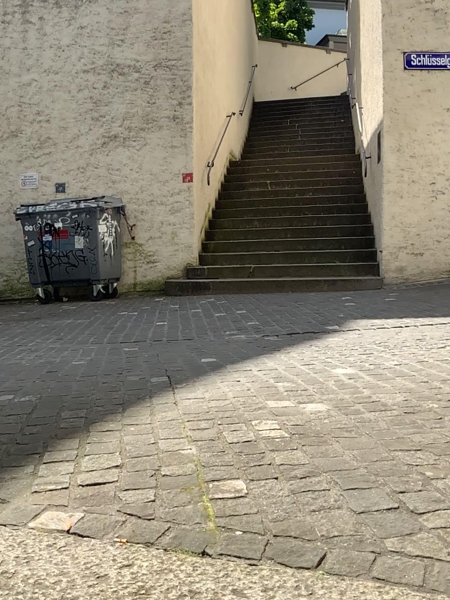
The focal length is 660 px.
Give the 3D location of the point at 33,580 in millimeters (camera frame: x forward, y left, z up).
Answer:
(1231, 358, -527)

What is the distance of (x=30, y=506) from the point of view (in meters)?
1.57

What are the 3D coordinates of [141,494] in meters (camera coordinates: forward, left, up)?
(1.63, 0.21, -0.48)

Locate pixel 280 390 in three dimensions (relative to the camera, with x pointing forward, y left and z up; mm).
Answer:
(2616, -218, -358)

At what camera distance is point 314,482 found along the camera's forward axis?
1.67 m

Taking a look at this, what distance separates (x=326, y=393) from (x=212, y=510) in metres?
1.12

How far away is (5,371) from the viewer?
3.23 meters

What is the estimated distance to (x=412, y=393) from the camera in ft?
8.20

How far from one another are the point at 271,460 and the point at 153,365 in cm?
152

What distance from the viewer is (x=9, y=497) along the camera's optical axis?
1633 mm

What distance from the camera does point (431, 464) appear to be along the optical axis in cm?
176

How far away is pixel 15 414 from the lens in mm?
2375

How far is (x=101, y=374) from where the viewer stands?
122 inches

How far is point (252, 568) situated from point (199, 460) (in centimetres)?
60

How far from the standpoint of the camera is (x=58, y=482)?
5.65 ft
